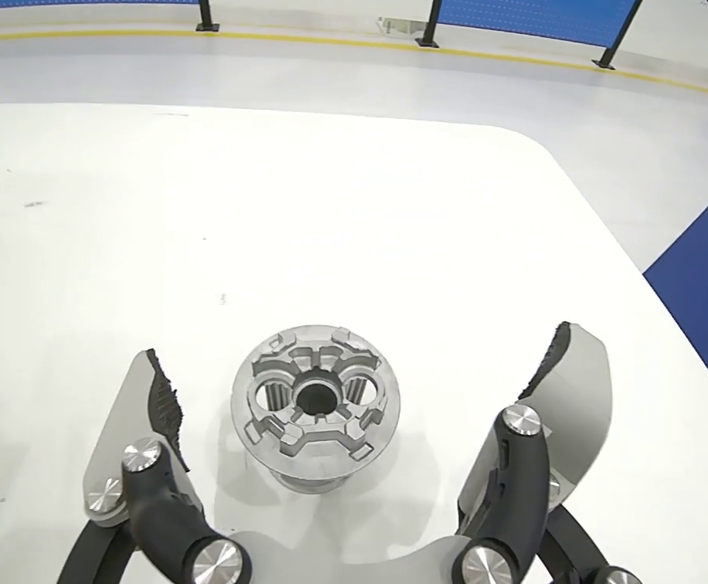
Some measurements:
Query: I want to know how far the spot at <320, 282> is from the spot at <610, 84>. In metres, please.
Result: 3.186
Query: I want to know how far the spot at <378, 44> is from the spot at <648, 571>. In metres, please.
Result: 2.799
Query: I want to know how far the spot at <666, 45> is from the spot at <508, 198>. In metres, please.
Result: 3.583
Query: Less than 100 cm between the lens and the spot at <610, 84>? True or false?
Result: False
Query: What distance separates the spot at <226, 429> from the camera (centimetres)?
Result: 17.0
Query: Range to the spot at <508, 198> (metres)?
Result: 0.317
